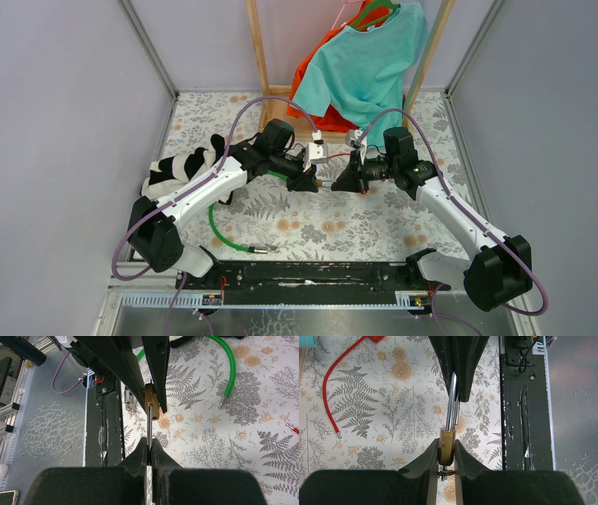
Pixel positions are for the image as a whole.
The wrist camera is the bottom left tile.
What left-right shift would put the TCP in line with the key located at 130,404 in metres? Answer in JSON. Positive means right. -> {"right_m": -0.058}
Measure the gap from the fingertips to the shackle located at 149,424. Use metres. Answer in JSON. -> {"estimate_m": 0.020}
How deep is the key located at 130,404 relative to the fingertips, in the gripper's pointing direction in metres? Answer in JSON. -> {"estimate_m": 0.232}
